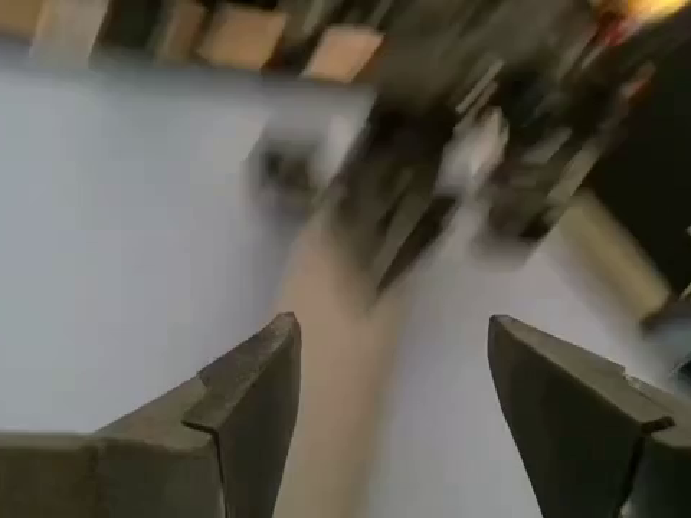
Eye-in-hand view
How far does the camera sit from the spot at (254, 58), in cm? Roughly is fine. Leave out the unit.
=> 47
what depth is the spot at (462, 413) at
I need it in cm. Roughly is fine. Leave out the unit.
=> 24
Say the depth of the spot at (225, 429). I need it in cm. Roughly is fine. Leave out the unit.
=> 6
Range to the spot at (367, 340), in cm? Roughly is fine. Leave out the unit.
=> 25
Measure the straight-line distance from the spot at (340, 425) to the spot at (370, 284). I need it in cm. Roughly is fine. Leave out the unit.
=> 9
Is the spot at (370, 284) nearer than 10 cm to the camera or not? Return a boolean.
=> False
